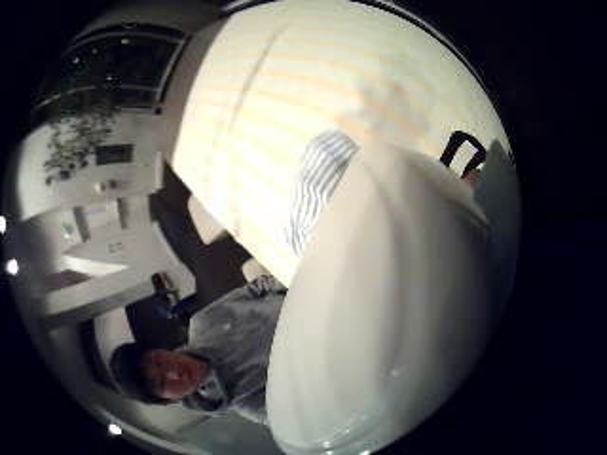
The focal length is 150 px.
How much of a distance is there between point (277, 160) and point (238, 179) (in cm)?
13.7

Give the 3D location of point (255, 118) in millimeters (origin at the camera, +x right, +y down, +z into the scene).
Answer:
(-37, -257, 333)

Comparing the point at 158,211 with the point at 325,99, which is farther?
the point at 158,211

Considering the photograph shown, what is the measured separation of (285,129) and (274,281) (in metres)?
0.598

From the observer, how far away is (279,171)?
12.93 inches

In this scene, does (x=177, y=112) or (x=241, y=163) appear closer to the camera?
(x=241, y=163)

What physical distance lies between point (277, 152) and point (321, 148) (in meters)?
0.139

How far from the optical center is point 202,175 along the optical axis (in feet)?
1.659

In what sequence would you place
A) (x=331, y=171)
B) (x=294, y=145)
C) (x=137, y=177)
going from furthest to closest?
(x=137, y=177), (x=294, y=145), (x=331, y=171)

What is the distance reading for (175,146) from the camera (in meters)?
0.609

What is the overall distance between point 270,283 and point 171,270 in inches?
104.47

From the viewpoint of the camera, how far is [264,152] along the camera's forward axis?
1.115 feet

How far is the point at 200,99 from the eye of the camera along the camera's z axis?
1.467ft

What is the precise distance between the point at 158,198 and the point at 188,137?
2716 millimetres

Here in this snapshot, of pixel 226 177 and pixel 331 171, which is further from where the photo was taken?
pixel 226 177

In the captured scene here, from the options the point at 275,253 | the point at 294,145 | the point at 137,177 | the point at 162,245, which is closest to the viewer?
the point at 294,145

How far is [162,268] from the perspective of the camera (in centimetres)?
231.3

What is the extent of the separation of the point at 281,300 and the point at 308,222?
0.469 m

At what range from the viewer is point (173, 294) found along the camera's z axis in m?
2.057

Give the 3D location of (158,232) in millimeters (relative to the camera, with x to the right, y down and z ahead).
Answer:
(-2555, 339, 2865)

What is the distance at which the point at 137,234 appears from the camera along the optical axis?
2.496m

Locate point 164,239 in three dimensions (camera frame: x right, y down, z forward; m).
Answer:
(-2.285, 0.485, 2.740)

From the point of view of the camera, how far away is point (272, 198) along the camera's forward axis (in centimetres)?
35.5
